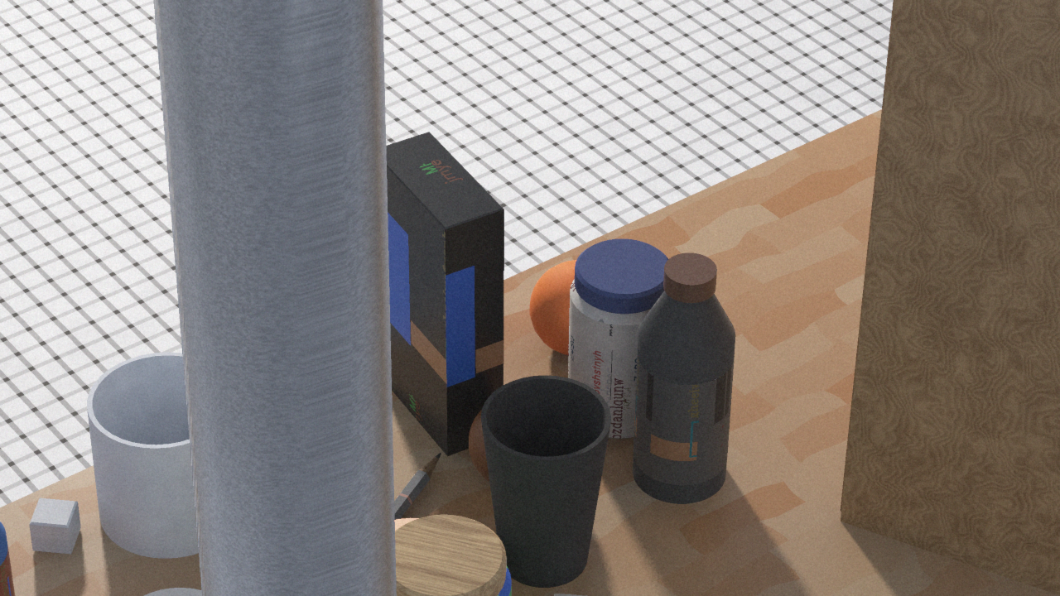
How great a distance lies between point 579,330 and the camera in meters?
1.694

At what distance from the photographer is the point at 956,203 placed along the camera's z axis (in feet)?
4.958

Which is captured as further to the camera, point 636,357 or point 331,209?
point 636,357

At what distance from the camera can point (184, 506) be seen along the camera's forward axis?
5.344 feet

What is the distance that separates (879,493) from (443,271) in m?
0.284

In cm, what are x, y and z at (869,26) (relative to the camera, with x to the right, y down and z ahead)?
(45.1, -36.1, 378.4)

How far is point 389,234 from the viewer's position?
1692 mm

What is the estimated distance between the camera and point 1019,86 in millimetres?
1451

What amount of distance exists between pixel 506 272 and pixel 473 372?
1665 millimetres

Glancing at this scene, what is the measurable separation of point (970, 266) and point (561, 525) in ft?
0.891

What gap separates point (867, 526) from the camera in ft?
5.491

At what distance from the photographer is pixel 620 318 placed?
1675mm

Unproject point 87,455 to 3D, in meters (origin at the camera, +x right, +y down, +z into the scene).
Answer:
(-0.481, 0.171, 3.095)

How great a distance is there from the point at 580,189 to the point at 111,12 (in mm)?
734

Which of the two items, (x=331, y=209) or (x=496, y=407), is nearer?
(x=331, y=209)

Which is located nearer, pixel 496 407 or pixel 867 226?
pixel 496 407

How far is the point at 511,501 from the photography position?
1.593 meters

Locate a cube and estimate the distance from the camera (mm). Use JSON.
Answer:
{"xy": [55, 526], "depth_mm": 1640}

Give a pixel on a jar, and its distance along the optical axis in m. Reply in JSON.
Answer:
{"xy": [612, 321], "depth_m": 1.675}
